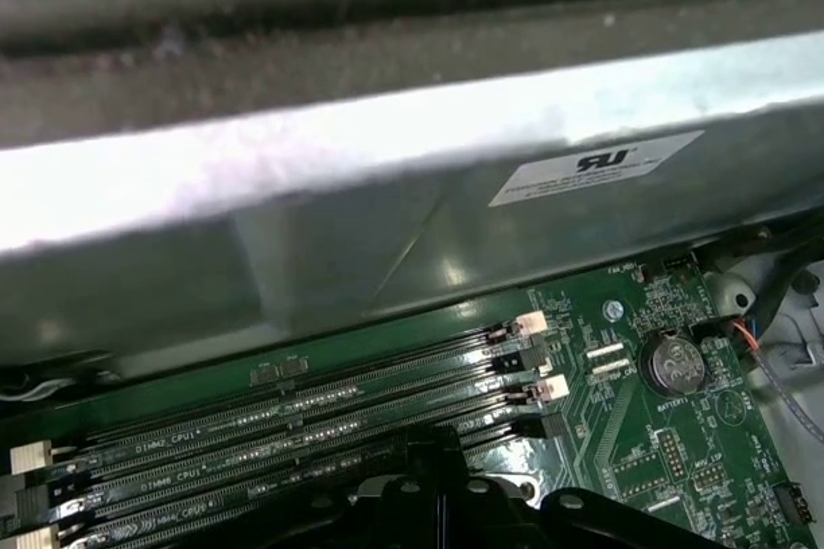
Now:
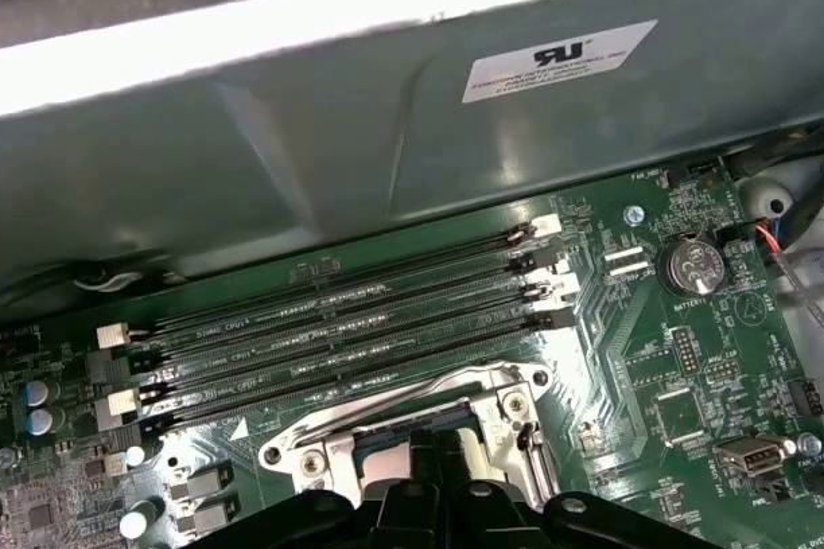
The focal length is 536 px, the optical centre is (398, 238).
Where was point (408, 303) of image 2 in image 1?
[383, 408]
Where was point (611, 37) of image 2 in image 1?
[656, 145]
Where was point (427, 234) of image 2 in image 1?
[403, 331]
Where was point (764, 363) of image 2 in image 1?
[748, 467]
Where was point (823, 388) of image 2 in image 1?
[809, 492]
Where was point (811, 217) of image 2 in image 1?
[773, 312]
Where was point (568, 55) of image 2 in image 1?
[610, 162]
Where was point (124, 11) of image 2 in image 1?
[172, 107]
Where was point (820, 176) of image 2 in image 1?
[776, 272]
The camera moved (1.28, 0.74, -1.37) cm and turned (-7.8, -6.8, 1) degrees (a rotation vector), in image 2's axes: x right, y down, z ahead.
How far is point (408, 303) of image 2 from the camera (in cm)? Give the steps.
In image 1: (383, 408)
Lens distortion: small
Corrected for the turn = (383, 408) rotated by (7.8, 6.8, -1) degrees = (449, 331)
Parallax in x = 449 - 408 = 41 px
Pixels from centre = 449 - 398 = 51 px
Depth = (focal length · move right - pixels from centre · move ahead) / parallax = (536 · 1.28 - 51 · (-1.37)) / 41 = (686.08 - (-69.87)) / 41 = 755.95 / 41 = 18.4 cm
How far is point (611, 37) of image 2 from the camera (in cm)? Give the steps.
In image 1: (656, 145)
Lens distortion: small
Corrected for the turn = (656, 145) rotated by (7.8, 6.8, -1) degrees = (748, 52)
Parallax in x = 748 - 611 = 137 px
Pixels from centre = 748 - 398 = 350 px
Depth = (focal length · move right - pixels from centre · move ahead) / parallax = (536 · 1.28 - 350 · (-1.37)) / 137 = (686.08 - (-479.5)) / 137 = 1165.58 / 137 = 8.5 cm
